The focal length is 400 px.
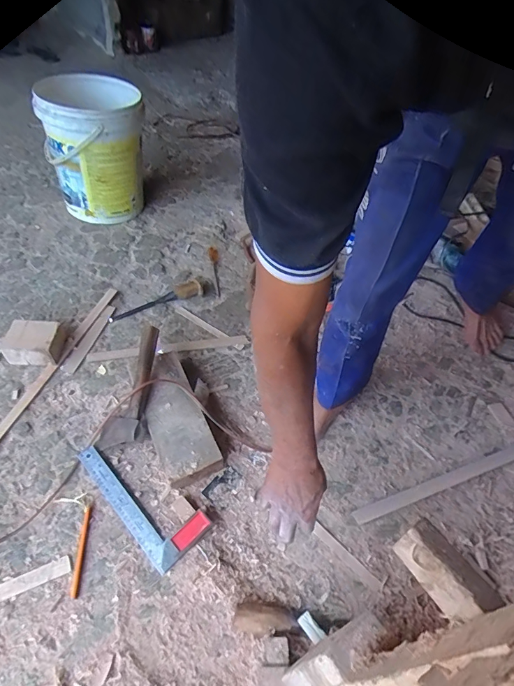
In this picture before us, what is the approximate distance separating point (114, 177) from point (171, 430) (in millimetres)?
871

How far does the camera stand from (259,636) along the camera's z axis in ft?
2.17

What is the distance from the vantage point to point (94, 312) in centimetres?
110.4

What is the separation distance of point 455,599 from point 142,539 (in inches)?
23.86

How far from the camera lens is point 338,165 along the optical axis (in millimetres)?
268

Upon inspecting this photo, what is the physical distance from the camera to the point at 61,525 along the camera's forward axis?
2.518ft

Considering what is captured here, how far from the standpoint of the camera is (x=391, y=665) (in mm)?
348

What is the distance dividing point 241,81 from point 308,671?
0.63 metres

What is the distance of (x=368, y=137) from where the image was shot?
0.799ft

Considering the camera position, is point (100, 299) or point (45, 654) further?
point (100, 299)

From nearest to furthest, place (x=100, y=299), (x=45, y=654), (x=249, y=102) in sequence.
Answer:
(x=249, y=102), (x=45, y=654), (x=100, y=299)

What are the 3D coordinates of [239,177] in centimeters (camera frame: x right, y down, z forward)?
(-6.9, -67.1, 161.8)

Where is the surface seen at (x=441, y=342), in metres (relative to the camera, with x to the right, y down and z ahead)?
(0.529, -0.001, 1.146)

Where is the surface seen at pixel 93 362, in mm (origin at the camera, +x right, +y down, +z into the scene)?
(-409, 48, 1004)

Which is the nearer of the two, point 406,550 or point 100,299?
point 406,550

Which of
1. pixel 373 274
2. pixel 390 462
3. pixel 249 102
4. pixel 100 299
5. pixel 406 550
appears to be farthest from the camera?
pixel 100 299

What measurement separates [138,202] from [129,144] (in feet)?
0.79

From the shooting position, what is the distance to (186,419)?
0.87m

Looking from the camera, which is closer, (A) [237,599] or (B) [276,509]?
(B) [276,509]

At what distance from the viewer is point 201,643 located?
0.67 meters

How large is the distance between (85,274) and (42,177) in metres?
0.65

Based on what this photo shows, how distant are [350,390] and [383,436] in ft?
0.66

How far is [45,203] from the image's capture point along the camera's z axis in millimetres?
1422
